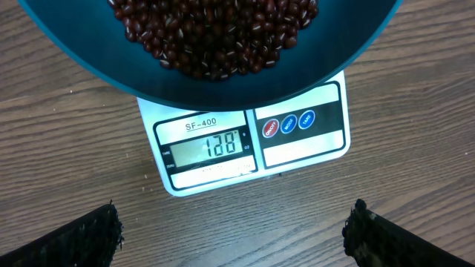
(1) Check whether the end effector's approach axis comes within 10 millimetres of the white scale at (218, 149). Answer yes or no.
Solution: No
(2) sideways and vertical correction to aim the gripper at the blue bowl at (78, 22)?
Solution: Left: 72 millimetres, up: 70 millimetres
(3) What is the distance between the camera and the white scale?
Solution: ~184 millimetres
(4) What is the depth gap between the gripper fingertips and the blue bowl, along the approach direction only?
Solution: ~49 millimetres
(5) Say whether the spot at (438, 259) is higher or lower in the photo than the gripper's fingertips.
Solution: Lower
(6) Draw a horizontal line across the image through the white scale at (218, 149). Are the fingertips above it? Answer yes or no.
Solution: No
